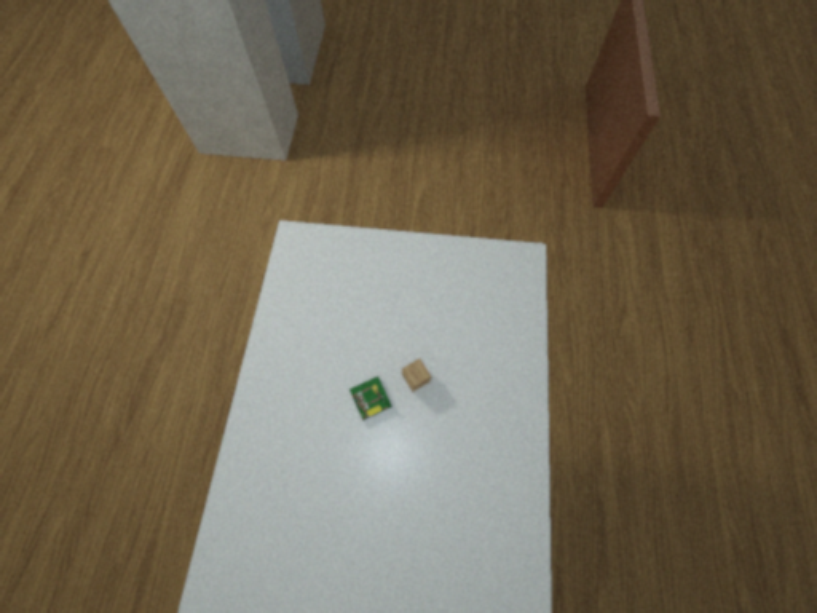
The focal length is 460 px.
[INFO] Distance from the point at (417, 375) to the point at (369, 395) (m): 0.100
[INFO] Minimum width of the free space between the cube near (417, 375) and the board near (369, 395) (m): 0.042
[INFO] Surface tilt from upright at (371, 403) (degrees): 89
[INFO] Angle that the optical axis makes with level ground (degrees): 66
